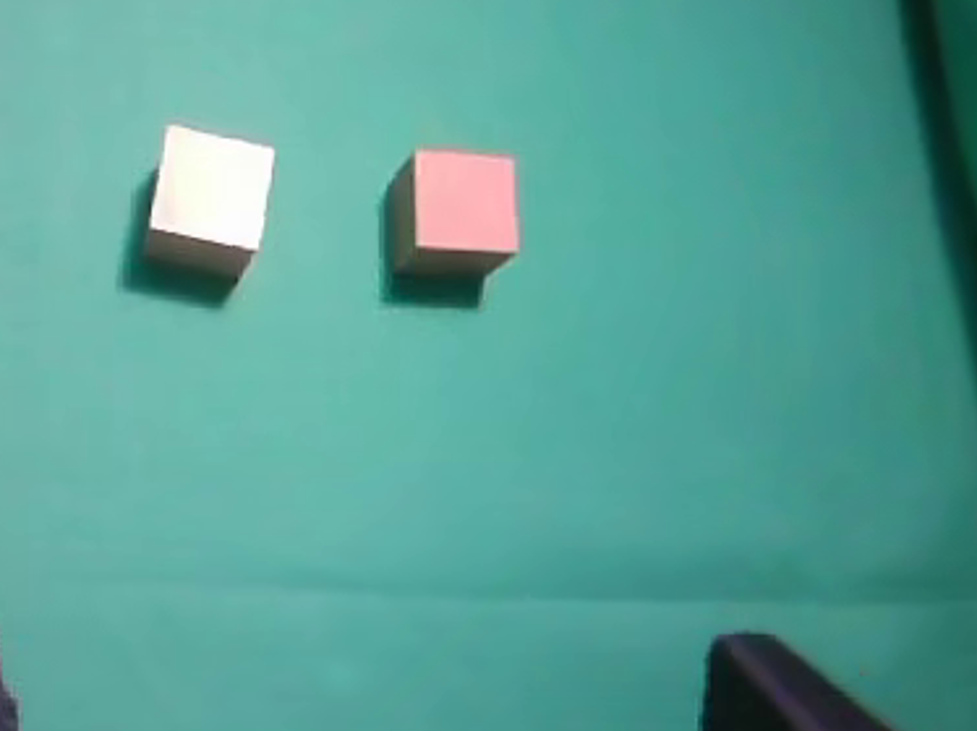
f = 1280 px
The cube at (x=215, y=176) measures 3.0 centimetres across.
